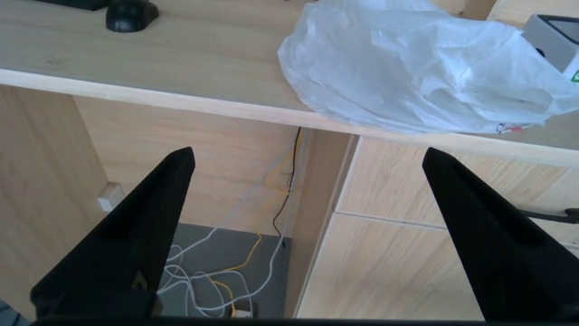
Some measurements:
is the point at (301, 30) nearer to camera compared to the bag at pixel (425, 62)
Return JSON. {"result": false}
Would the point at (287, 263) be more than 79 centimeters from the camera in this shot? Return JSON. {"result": true}
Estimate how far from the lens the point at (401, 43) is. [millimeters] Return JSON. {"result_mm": 229}
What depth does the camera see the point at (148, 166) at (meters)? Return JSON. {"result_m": 1.105}
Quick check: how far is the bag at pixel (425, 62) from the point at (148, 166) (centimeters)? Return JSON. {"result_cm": 108.6}
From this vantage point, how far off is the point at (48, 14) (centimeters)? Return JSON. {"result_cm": 43.1}
